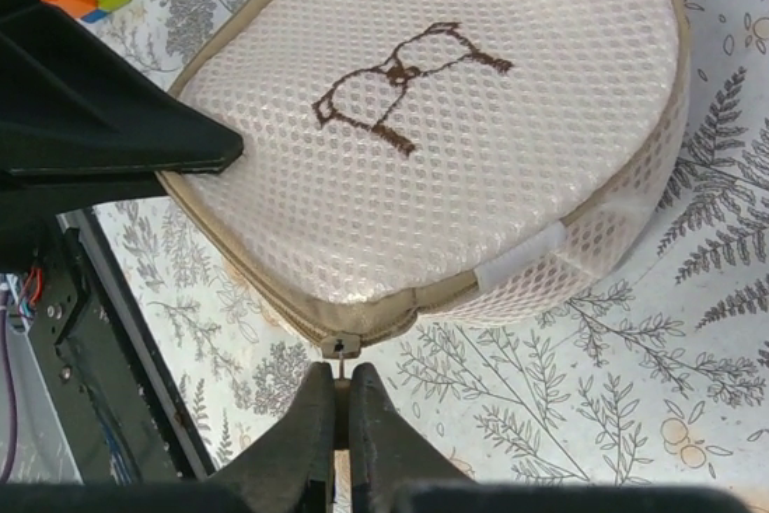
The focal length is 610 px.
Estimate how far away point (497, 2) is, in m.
0.18
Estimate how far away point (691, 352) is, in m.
0.22
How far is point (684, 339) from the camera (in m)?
0.22
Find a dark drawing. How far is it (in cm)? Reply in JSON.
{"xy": [409, 65], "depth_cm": 17.5}
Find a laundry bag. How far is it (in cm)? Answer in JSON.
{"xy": [447, 90], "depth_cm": 16.7}
